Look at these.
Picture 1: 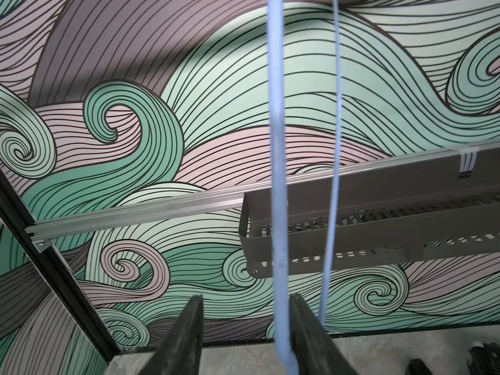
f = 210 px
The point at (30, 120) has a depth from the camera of 354 mm.
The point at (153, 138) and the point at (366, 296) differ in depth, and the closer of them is the point at (153, 138).
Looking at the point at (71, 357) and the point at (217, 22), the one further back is the point at (71, 357).
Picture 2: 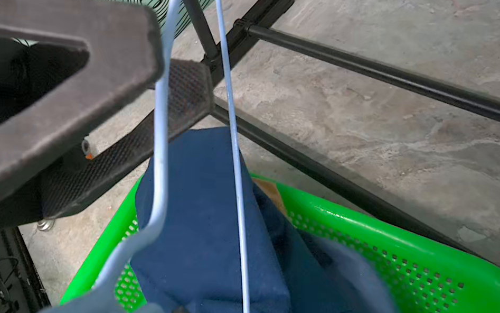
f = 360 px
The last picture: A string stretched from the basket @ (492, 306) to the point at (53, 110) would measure 343 mm.
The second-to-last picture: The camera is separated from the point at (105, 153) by 374 mm.
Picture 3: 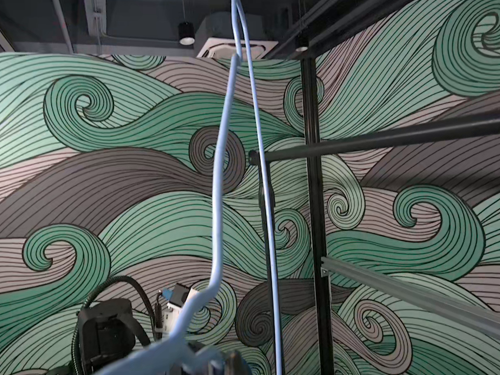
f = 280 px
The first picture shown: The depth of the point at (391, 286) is 492 mm.
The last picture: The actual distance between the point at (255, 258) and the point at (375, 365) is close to 400 mm.
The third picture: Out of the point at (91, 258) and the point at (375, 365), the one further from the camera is the point at (375, 365).
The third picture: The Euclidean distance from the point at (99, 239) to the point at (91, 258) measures 43 mm.
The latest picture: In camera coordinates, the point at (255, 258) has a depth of 772 mm.
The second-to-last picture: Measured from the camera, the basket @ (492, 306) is 321 mm away.
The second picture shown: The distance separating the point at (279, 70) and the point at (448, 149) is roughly 242 mm.
